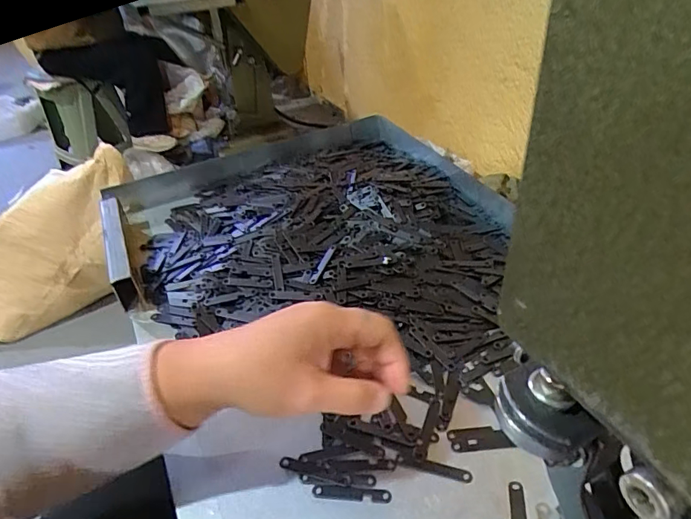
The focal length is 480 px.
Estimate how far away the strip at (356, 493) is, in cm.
31.8
